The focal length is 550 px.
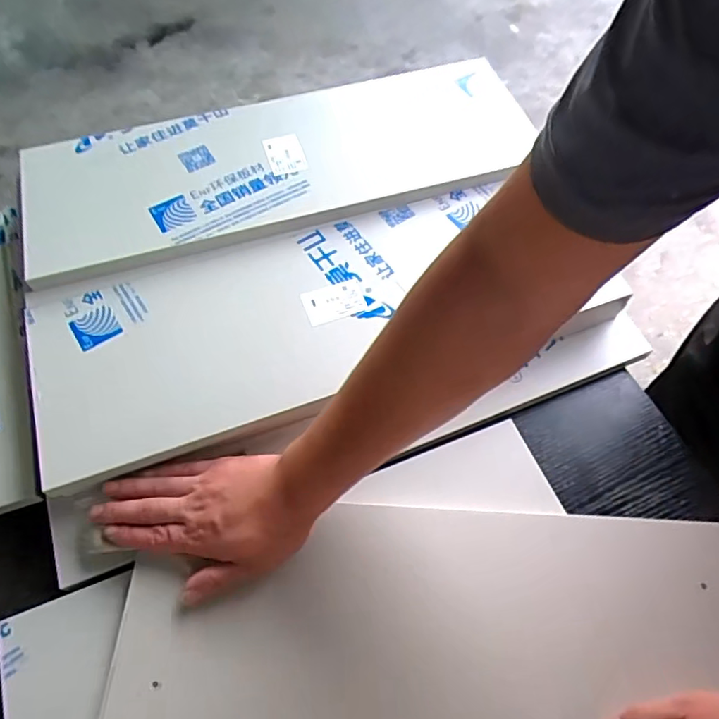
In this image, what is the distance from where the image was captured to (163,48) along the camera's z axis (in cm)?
187.4

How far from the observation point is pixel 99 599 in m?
0.471

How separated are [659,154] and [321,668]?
42.6cm

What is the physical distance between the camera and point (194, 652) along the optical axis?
0.439 metres

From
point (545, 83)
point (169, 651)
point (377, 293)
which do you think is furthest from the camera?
point (545, 83)

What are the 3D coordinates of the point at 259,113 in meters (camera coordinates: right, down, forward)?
(-0.123, -0.302, 0.675)

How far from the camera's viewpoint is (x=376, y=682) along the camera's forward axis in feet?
1.439

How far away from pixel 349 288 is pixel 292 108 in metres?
0.277

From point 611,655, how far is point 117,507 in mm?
424

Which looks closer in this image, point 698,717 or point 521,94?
point 698,717

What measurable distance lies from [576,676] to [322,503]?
24.3 cm

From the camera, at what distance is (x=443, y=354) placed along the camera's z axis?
36.7 centimetres

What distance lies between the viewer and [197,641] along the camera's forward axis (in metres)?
0.442

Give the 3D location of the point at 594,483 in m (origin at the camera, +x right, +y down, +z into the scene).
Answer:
(0.231, 0.122, 0.540)

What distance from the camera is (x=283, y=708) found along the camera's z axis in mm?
424

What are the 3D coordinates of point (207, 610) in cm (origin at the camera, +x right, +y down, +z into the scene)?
(-12.5, 20.5, 45.1)

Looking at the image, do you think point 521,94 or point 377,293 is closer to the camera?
point 377,293

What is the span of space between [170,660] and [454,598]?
0.236 metres

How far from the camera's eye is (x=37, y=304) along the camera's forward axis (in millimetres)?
543

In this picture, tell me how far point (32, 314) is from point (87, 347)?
0.070 metres

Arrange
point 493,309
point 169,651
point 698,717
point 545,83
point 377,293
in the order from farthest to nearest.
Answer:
point 545,83
point 377,293
point 169,651
point 698,717
point 493,309

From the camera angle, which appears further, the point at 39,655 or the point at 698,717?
the point at 39,655

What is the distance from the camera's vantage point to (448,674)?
44.1cm
